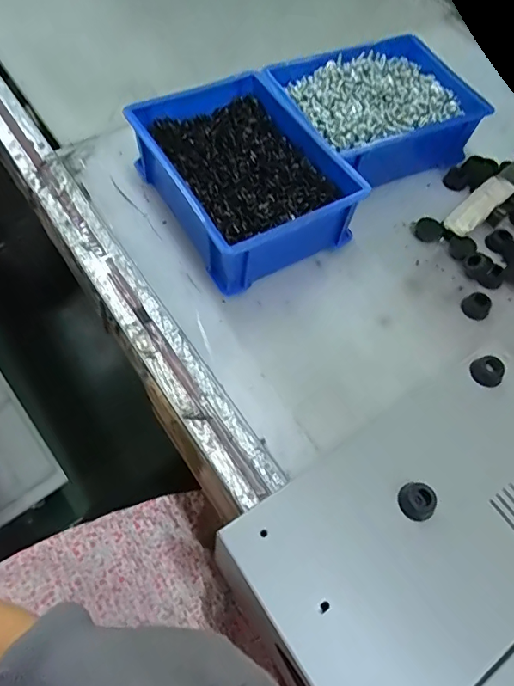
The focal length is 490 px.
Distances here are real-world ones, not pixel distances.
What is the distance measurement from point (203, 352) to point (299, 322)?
0.283 ft

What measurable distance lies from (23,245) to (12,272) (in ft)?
0.246

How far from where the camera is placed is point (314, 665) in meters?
0.290

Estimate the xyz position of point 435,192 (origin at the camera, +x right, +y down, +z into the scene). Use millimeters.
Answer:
(186, -157, 510)

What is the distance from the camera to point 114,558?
1.342ft

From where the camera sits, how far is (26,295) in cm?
127.9

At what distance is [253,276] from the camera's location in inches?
16.73

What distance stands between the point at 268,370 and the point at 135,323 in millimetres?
116

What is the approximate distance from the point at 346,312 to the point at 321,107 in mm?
215

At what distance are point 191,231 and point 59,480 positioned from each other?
66.9cm

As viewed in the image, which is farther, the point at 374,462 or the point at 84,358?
the point at 84,358

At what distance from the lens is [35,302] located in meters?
1.301

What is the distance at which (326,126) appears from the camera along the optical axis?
47.4cm

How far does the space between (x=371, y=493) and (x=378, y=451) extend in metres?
0.033

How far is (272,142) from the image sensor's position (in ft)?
1.531

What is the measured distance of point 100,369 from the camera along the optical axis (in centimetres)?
140.3

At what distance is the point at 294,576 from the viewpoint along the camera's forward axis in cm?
31.2

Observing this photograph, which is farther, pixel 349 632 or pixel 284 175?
pixel 284 175

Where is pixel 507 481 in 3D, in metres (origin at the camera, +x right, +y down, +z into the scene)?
(0.177, 0.098, 0.346)

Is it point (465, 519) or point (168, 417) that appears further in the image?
point (168, 417)

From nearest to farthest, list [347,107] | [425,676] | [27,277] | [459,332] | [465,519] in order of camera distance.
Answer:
[425,676], [465,519], [459,332], [347,107], [27,277]

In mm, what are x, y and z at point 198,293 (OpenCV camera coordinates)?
(-51, -43, 429)

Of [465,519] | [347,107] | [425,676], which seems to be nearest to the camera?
[425,676]
